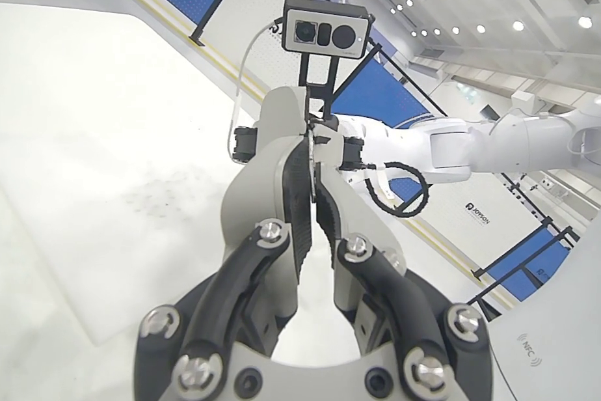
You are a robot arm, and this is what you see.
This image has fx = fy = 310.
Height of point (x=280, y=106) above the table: 21.3 cm
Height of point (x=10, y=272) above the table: 0.0 cm
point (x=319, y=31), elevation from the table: 25.2 cm
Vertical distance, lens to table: 25.4 cm
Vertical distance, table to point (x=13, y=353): 0.0 cm
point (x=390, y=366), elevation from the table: 21.7 cm
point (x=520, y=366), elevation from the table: 16.1 cm
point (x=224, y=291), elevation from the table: 19.5 cm
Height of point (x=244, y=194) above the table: 20.2 cm
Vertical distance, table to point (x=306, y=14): 25.3 cm
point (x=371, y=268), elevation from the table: 22.0 cm
